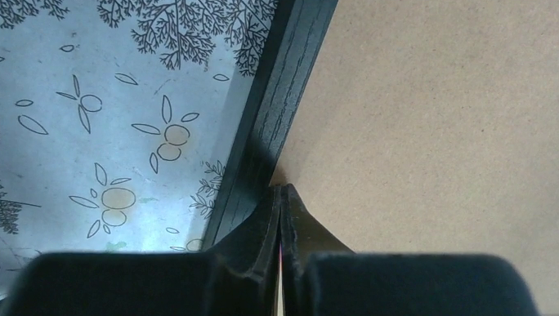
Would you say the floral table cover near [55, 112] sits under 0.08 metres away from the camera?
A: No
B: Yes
A
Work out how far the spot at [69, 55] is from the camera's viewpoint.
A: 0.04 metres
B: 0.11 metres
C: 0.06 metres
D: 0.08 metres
B
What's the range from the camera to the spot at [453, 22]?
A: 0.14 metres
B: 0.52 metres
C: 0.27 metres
A
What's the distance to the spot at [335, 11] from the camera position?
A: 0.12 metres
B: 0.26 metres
A
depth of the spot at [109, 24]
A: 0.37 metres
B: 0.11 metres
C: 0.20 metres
B
